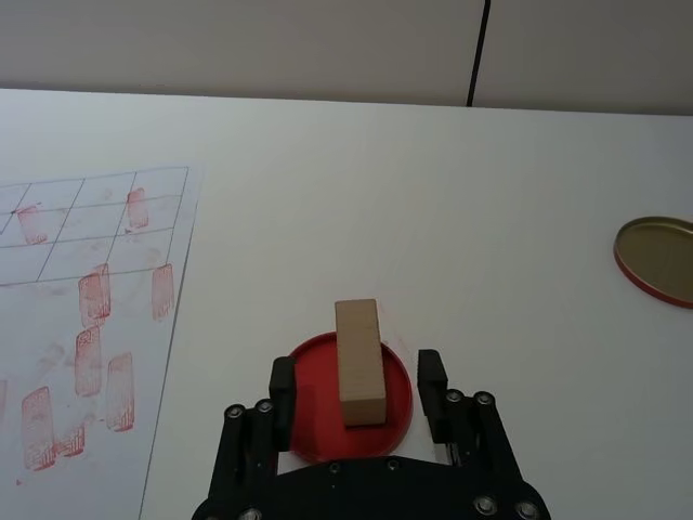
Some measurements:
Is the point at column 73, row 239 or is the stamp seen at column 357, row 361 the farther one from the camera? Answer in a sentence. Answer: In this photo, of the point at column 73, row 239 and the stamp seen at column 357, row 361, the more distant one is the point at column 73, row 239.
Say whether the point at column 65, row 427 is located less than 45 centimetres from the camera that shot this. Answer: yes
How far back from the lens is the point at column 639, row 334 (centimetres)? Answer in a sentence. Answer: Looking through the camera, the point at column 639, row 334 is about 22.1 centimetres away.
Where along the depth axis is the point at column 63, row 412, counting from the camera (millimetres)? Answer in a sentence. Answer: The point at column 63, row 412 lies at roughly 209 millimetres from the camera.
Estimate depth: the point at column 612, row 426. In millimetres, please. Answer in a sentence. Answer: The z-distance from the camera to the point at column 612, row 426 is 193 millimetres.
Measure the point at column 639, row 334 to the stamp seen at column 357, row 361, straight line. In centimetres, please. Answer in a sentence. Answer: A string stretched from the point at column 639, row 334 to the stamp seen at column 357, row 361 would measure 15.7 centimetres.
